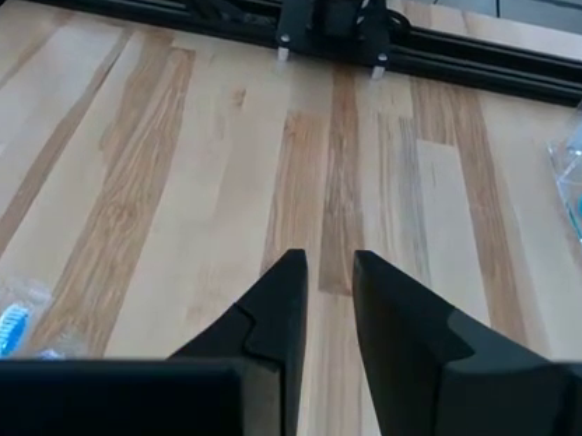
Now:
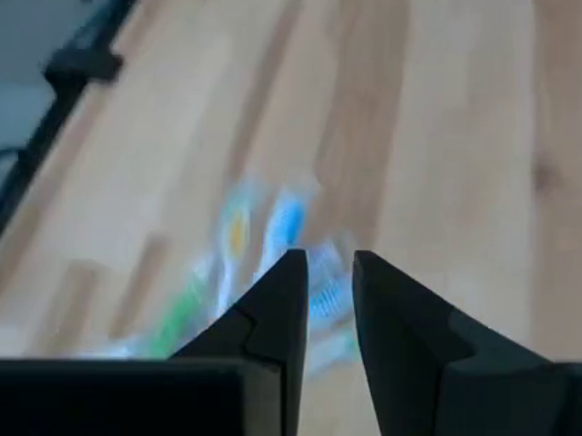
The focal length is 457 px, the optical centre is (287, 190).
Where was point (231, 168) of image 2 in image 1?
out of view
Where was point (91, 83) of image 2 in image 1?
out of view
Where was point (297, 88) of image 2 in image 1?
[60, 196]
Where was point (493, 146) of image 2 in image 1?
[230, 253]
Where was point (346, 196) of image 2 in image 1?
[88, 302]
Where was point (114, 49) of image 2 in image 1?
out of view
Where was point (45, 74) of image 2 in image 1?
out of view
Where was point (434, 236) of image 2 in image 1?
[165, 339]
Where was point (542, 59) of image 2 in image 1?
[282, 178]
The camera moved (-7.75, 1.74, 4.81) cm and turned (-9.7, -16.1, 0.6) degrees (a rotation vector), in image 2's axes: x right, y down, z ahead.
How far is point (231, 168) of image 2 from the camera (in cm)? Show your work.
Match in image 1: out of view, so can't triangulate
Estimated depth ≈ 30.0 cm
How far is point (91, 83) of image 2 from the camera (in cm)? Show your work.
Match in image 1: out of view, so can't triangulate
Estimated depth ≈ 34.8 cm
